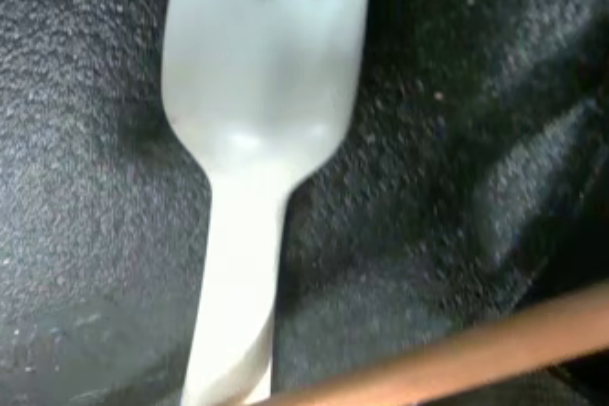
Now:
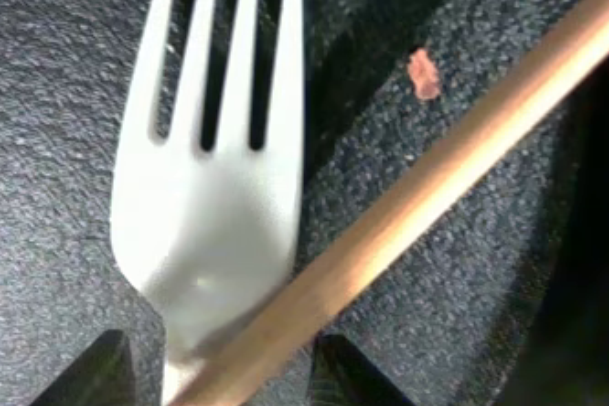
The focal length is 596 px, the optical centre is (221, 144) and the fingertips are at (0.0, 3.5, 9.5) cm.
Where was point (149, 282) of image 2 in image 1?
[191, 136]
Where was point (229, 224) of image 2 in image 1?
[288, 67]
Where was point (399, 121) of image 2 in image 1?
out of view
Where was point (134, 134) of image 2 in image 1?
out of view
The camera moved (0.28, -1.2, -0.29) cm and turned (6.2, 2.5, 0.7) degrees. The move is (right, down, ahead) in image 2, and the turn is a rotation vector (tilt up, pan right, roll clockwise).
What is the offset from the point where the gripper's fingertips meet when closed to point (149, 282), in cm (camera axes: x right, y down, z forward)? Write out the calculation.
Same point in image 1: (191, 136)
Lens distortion: small
Corrected for the turn = (191, 136) rotated by (-6.2, -2.5, -0.7) degrees = (165, 201)
Shift in y = 201 - 282 = -81 px
Pixels from centre = 201 - 144 = 57 px
Depth = (focal length * move down - pixels from centre * move ahead) / shift = (596 * (-1.2) - 57 * (-0.29)) / (-81) = (-715.2 - (-16.53)) / (-81) = -698.67 / (-81) = 8.6 cm
Right of the camera = (x - centre x) * depth / focal length = (149 - 221) * 8.6 / 596 = -1.0 cm
Down from the camera = (y - centre y) * depth / focal length = (282 - 144) * 8.6 / 596 = 2.0 cm
From the fingertips = (right, down, depth) - fingertips = (-1.0, 2.0, 8.6) - (0.0, 3.5, 9.5) = (-1.0, -1.5, -0.9) cm
Between the fingers? maybe
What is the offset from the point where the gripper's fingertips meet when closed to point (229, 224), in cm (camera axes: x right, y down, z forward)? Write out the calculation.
Same point in image 1: (288, 67)
Lens distortion: small
Corrected for the turn = (288, 67) rotated by (-6.2, -2.5, -0.7) degrees = (261, 131)
Shift in y = 131 - 224 = -93 px
Pixels from centre = 131 - 144 = -13 px
Depth = (focal length * move down - pixels from centre * move ahead) / shift = (596 * (-1.2) - (-13) * (-0.29)) / (-93) = (-715.2 - 3.77) / (-93) = -718.97 / (-93) = 7.7 cm
Right of the camera = (x - centre x) * depth / focal length = (229 - 221) * 7.7 / 596 = 0.1 cm
Down from the camera = (y - centre y) * depth / focal length = (224 - 144) * 7.7 / 596 = 1.0 cm
From the fingertips = (right, down, depth) - fingertips = (0.1, 1.0, 7.7) - (0.0, 3.5, 9.5) = (0.1, -2.5, -1.8) cm
Between the fingers? no
